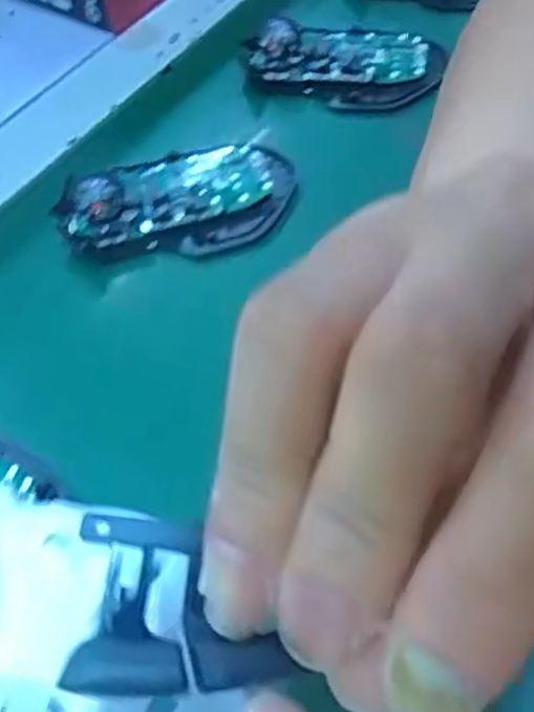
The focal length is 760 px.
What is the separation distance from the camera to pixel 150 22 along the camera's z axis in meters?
0.490

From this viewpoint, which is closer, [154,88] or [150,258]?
[150,258]

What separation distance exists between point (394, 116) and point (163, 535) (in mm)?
333

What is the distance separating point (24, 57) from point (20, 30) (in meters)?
0.030

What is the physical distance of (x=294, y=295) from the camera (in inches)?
4.27

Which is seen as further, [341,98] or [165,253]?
[341,98]

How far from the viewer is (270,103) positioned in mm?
427

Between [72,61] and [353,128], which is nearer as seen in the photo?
[353,128]

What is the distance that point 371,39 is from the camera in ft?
1.440

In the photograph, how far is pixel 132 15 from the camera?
48.7cm

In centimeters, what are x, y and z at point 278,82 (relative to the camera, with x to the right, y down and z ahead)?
(0.7, -15.7, 42.6)

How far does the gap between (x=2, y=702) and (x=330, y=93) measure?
1.170 feet

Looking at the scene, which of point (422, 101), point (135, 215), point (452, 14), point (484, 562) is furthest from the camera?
point (452, 14)

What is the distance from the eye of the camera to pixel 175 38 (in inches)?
18.43

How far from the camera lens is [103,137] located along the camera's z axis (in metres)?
0.429

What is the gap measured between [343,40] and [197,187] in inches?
5.53

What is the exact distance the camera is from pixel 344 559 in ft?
0.348

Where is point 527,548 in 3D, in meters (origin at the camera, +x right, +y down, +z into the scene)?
(0.032, 0.024, 0.098)

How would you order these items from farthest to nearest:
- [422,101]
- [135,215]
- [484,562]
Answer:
1. [422,101]
2. [135,215]
3. [484,562]

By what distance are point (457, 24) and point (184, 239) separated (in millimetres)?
222

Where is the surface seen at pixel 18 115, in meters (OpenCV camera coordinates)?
(-0.152, -0.147, 0.453)

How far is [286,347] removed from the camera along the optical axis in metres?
0.108

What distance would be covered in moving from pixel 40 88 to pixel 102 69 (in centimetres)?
4.2
